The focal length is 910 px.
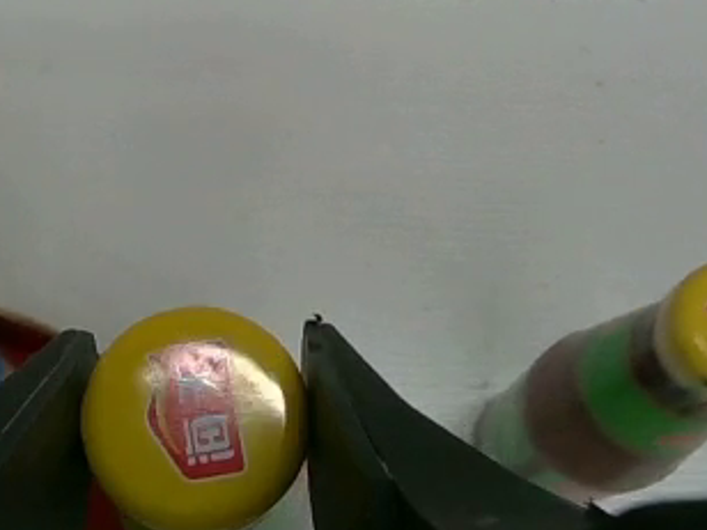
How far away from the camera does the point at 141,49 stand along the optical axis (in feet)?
1.48

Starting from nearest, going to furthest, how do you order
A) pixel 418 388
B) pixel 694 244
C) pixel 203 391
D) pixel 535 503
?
pixel 535 503 < pixel 203 391 < pixel 418 388 < pixel 694 244

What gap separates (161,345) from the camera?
0.411ft

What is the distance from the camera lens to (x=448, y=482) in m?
0.08

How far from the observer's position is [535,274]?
0.42m

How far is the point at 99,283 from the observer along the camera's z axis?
0.41 meters

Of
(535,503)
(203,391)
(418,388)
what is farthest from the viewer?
(418,388)

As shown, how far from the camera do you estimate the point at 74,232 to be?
0.41m

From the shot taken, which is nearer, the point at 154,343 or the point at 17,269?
the point at 154,343

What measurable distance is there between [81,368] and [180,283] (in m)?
0.29

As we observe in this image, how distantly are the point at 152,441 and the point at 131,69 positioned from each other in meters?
0.36

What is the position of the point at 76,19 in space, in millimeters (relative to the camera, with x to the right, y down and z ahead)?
(-145, -129, 455)

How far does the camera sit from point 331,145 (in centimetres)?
43.8

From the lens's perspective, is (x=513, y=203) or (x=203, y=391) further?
(x=513, y=203)

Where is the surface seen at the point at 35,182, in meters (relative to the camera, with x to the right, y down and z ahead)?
(-0.153, -0.040, 0.420)

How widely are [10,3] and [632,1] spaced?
0.32 meters

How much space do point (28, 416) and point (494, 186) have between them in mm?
356

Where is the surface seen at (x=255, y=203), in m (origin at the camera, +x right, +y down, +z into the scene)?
(-0.046, -0.029, 0.425)

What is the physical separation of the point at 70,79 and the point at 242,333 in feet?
1.16

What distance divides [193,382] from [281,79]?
344 millimetres

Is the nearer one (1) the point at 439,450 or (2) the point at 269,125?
(1) the point at 439,450

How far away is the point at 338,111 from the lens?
44.5cm

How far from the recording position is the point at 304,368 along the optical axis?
12.9cm
